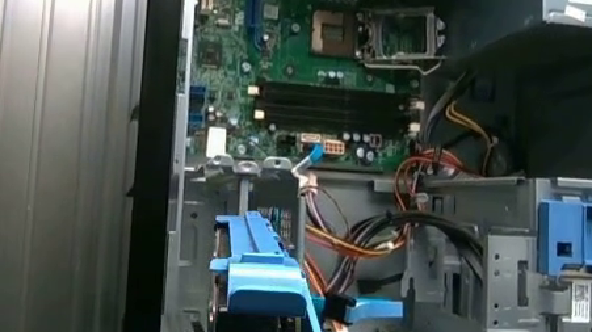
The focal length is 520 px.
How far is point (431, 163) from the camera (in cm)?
45.3
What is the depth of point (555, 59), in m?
0.424
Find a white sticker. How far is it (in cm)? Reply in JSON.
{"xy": [580, 291], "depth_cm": 32.4}
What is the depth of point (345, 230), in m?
0.464
